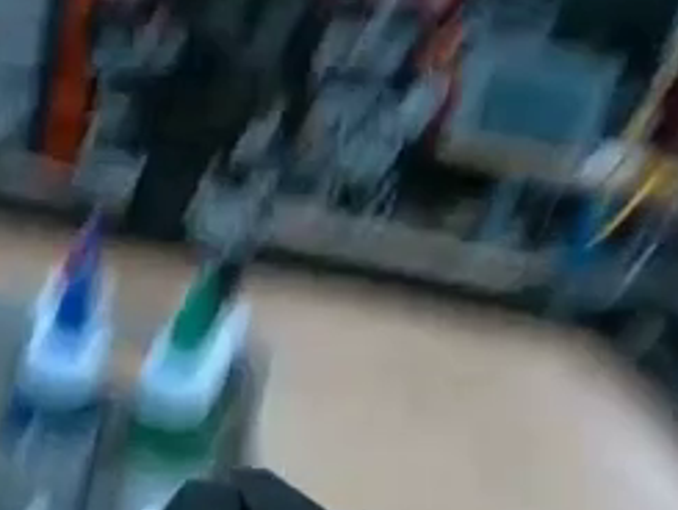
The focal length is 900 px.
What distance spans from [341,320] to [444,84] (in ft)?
5.738

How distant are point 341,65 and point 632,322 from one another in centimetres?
161.1

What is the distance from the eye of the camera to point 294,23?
498 mm

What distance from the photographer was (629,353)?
744 mm

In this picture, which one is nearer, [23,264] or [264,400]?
[264,400]

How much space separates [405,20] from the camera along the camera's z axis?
2.254 meters

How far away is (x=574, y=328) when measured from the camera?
787mm

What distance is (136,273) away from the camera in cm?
64.4

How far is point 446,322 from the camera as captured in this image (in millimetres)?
726

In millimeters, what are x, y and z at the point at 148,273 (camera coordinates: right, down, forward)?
(-141, 13, 651)

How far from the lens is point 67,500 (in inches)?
11.73

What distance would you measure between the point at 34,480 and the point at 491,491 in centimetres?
26.9

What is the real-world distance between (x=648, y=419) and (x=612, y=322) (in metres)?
0.143

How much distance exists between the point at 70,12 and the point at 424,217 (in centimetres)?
139.1

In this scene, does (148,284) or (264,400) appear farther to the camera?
(148,284)

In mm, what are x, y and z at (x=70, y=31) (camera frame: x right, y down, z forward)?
(-742, -616, 2444)

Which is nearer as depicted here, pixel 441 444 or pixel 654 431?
pixel 441 444

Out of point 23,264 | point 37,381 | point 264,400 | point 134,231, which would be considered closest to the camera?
point 37,381

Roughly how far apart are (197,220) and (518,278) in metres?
0.292

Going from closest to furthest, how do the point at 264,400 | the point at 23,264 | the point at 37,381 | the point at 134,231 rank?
the point at 37,381
the point at 264,400
the point at 23,264
the point at 134,231

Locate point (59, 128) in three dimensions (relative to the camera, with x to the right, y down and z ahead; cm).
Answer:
(-80.6, -36.7, 253.1)

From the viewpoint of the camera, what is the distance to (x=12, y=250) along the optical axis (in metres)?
0.622

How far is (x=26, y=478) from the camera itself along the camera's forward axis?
293 mm
